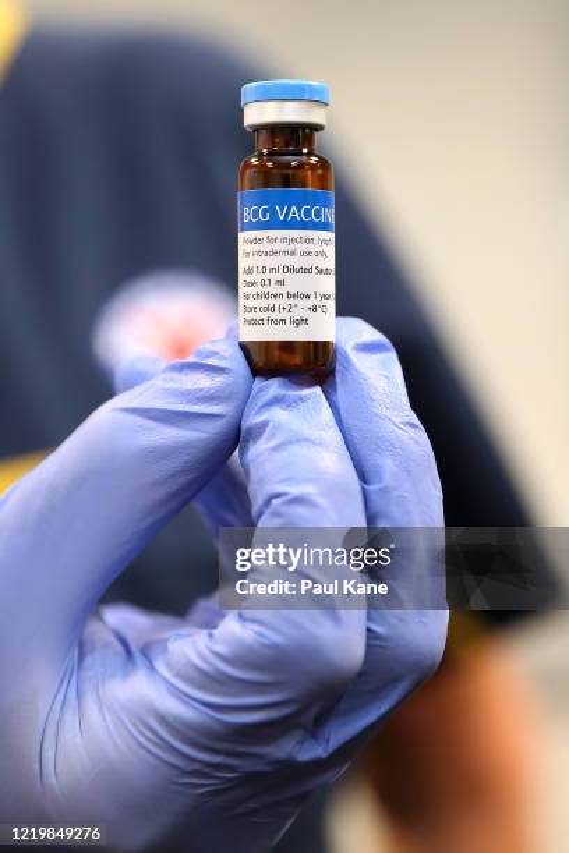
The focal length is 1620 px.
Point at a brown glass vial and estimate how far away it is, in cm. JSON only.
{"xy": [286, 232], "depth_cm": 26.7}
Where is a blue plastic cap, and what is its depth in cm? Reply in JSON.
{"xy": [285, 91], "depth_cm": 26.5}
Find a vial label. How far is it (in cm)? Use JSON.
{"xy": [286, 265], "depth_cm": 26.8}
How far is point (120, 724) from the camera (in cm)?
28.4
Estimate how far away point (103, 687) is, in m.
0.290
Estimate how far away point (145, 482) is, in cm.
28.2
